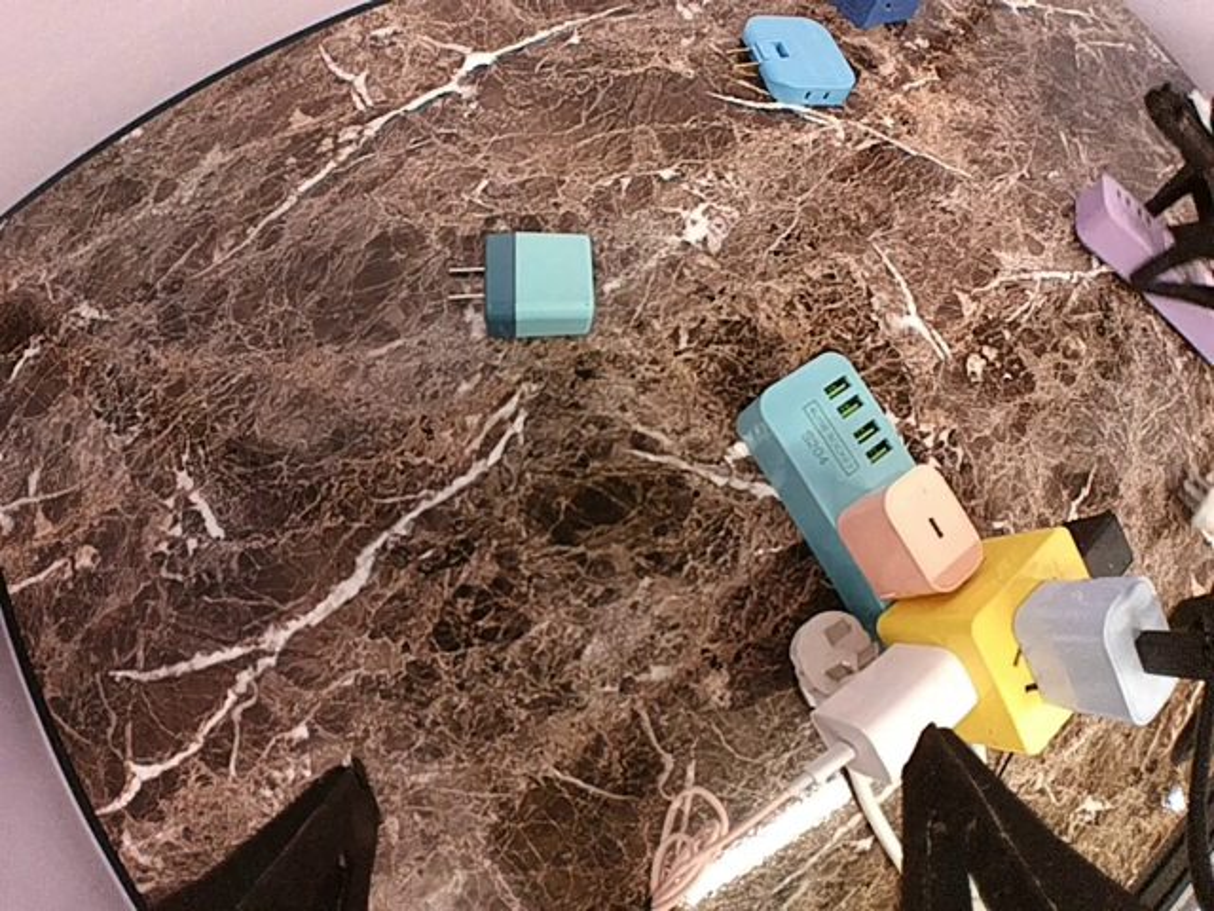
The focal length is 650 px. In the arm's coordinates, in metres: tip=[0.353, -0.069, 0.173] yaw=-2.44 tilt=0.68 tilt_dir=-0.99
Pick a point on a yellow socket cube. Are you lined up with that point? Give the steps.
Yellow socket cube: at (968, 621)
Going straight down, the gripper lands at: (566, 697)
Offset right in the image ≈ 0.121 m
Offset up in the image ≈ 0.022 m
Image right, in the arm's axes = (cos(yaw), sin(yaw)) = (cos(-2.44), sin(-2.44)) = (-0.764, -0.645)
Image up, in the arm's axes = (-sin(yaw), cos(yaw)) = (0.645, -0.764)
Move = offset right × image right + offset up × image up = 0.121 × (-0.764, -0.645) + 0.022 × (0.645, -0.764) = (-0.078, -0.095) m
Target = tip + move = (0.353, -0.069) + (-0.078, -0.095) = (0.275, -0.164) m
Distance to move = √((-0.078)² + (-0.095)²) = 0.123 m
Lined up (within 0.02 m)? 0.123 ≥ 0.02, so no
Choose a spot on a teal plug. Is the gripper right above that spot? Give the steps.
Teal plug: at (827, 446)
Going straight down, the gripper lands at: (566, 697)
Offset right in the image ≈ 0.103 m
Offset up in the image ≈ 0.095 m
Image right, in the arm's axes = (cos(yaw), sin(yaw)) = (cos(-2.44), sin(-2.44)) = (-0.764, -0.645)
Image up, in the arm's axes = (-sin(yaw), cos(yaw)) = (0.645, -0.764)
Move = offset right × image right + offset up × image up = 0.103 × (-0.764, -0.645) + 0.095 × (0.645, -0.764) = (-0.017, -0.139) m
Target = tip + move = (0.353, -0.069) + (-0.017, -0.139) = (0.336, -0.208) m
Distance to move = √((-0.017)² + (-0.139)²) = 0.140 m
Lined up (within 0.02 m)? 0.140 ≥ 0.02, so no
